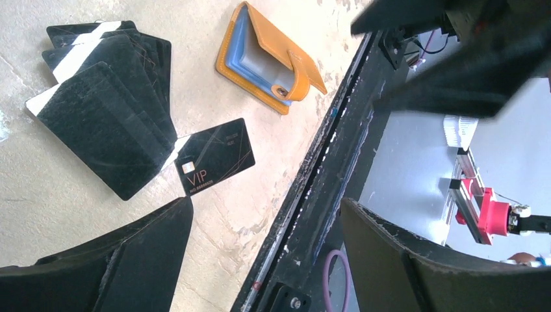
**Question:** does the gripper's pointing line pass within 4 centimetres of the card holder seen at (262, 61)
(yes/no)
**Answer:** yes

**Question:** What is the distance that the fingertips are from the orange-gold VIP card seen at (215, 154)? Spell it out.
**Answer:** fourteen centimetres

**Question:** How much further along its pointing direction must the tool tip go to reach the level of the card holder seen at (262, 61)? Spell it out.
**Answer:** eighteen centimetres

